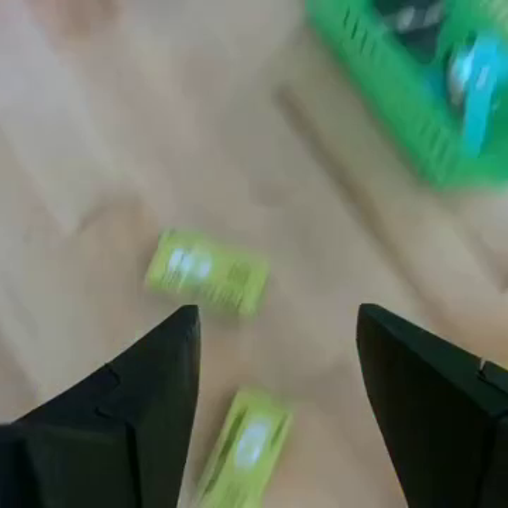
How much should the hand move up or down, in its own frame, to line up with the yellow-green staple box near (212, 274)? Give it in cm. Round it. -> down by 3 cm
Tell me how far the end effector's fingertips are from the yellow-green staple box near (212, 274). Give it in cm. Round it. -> 11 cm
